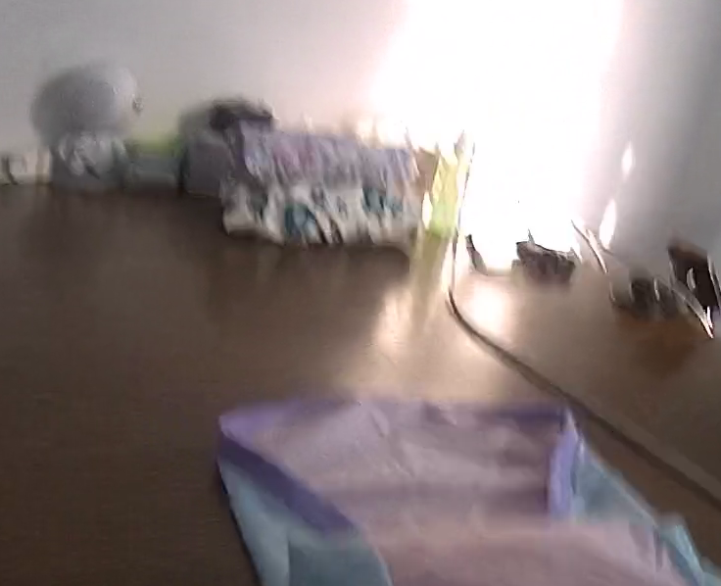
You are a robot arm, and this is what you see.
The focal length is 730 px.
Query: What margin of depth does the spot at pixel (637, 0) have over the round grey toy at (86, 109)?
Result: 192 mm more distance.
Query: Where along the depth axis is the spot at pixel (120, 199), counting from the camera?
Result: Its depth is about 711 mm.
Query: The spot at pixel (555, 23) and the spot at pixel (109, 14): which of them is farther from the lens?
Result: The more distant is the spot at pixel (555, 23).
